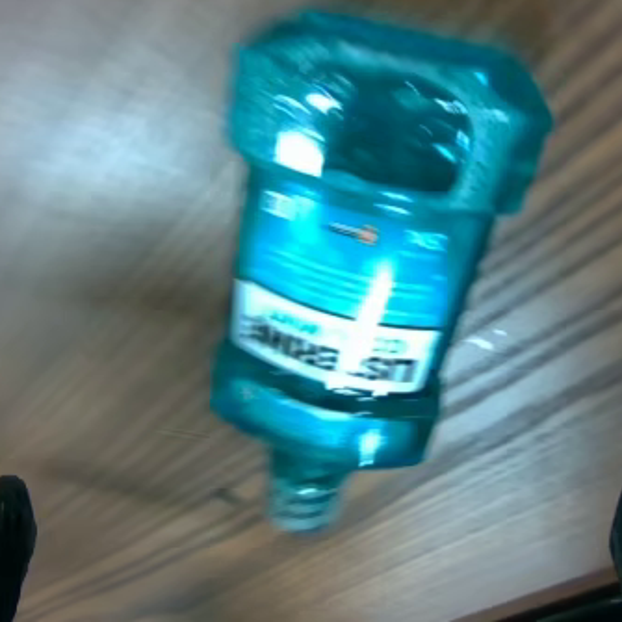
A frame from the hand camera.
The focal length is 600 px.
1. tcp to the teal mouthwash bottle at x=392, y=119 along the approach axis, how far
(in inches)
Still 2.7 inches.
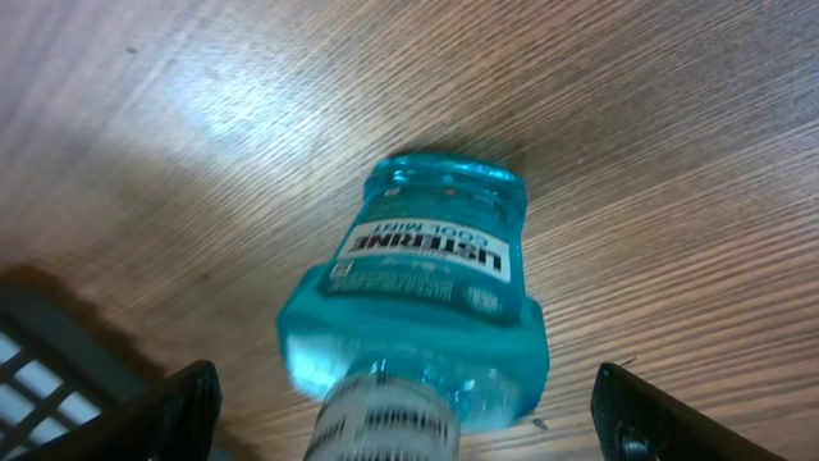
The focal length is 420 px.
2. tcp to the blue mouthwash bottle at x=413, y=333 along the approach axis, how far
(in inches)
Still 0.3 inches.
